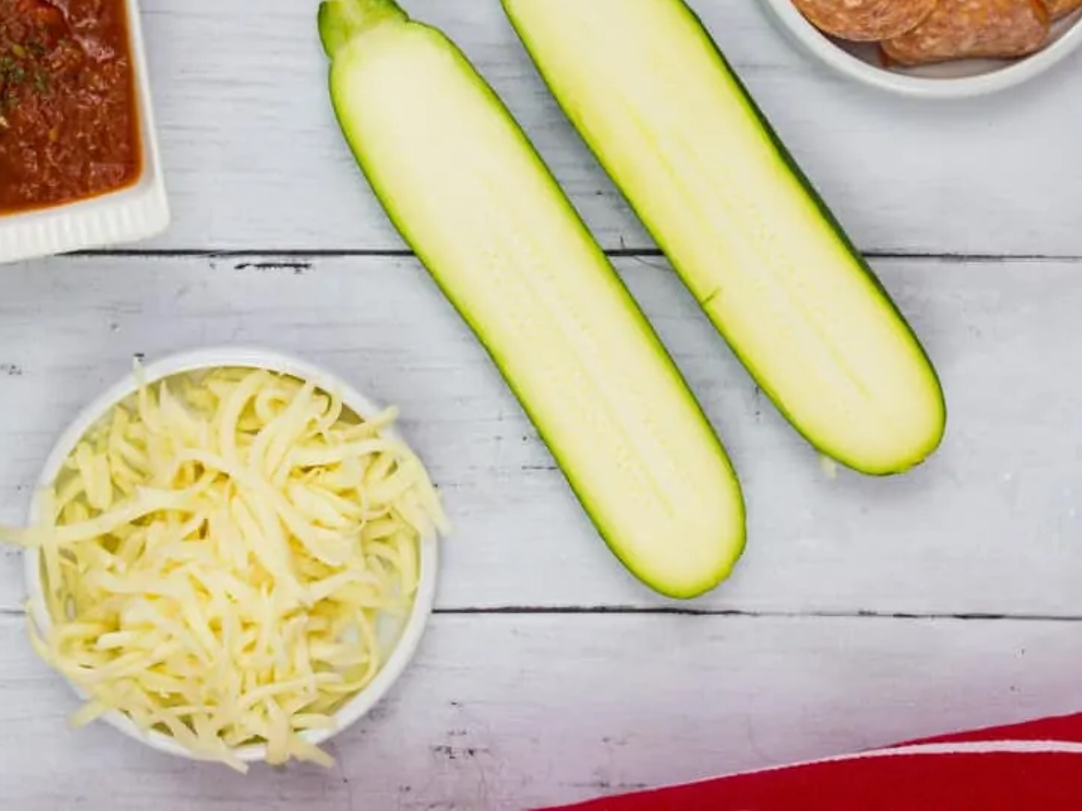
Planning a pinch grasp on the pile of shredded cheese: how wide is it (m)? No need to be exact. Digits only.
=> 0.10
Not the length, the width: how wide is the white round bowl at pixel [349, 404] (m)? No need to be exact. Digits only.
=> 0.10
